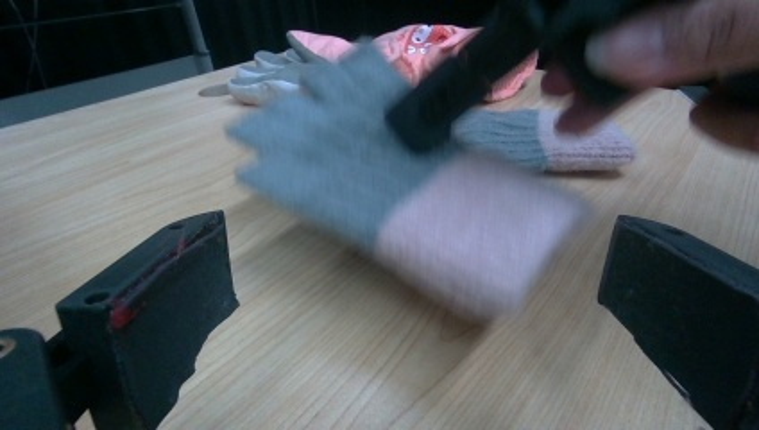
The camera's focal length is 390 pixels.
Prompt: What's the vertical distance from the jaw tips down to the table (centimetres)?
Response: 5.8 cm

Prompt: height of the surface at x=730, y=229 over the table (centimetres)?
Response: 0.0 cm

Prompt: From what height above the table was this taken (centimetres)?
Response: 13.0 cm

